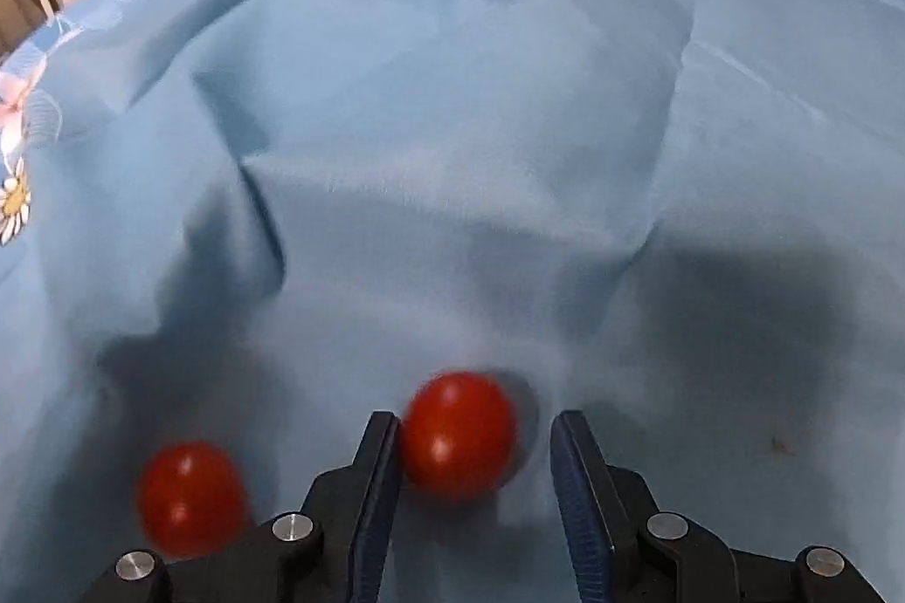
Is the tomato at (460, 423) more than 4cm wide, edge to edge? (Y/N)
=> N
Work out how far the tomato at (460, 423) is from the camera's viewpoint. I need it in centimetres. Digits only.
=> 11.0
